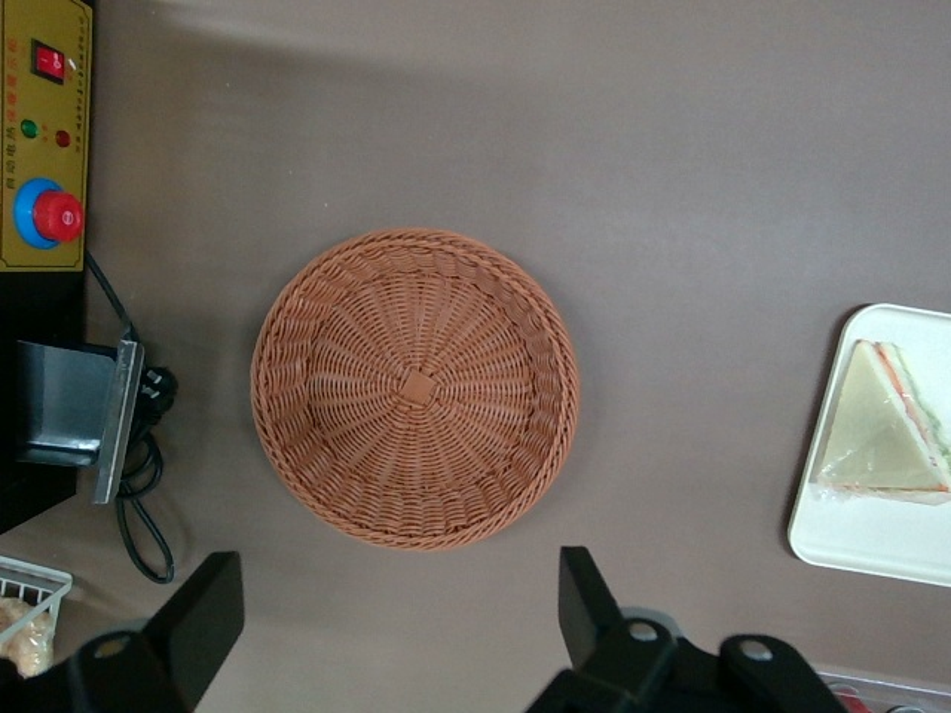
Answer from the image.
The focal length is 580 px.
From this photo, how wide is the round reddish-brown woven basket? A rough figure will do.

290 millimetres

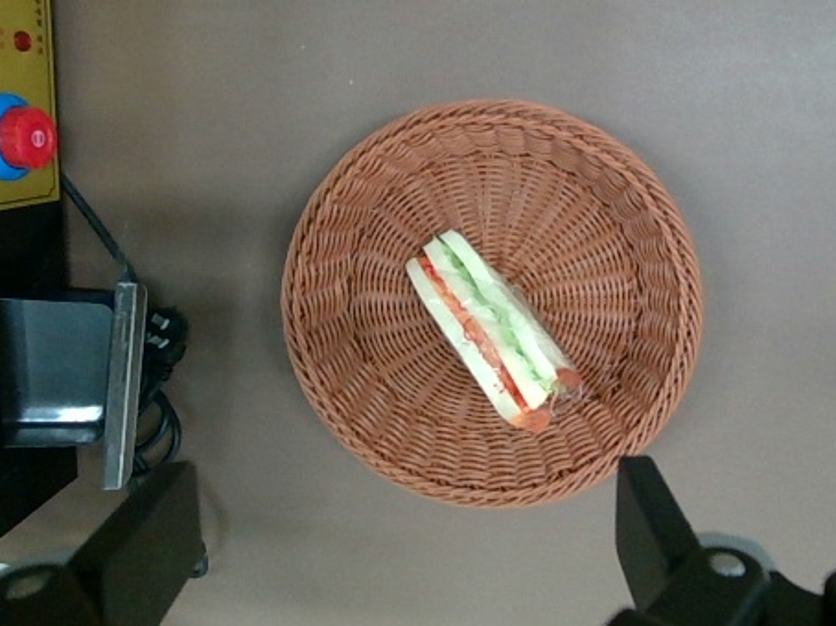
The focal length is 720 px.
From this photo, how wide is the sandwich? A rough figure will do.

57 millimetres

